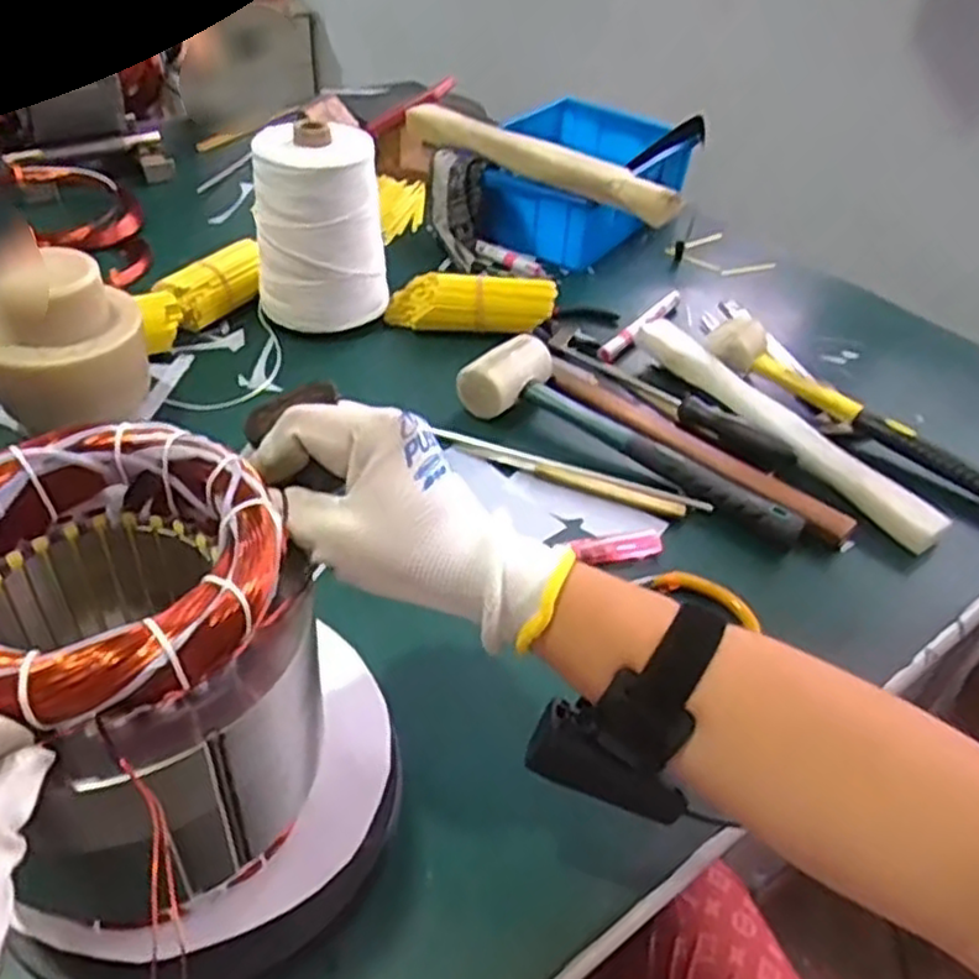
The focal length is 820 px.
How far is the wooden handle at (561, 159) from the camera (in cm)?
83.8
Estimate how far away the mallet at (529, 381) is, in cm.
64.0
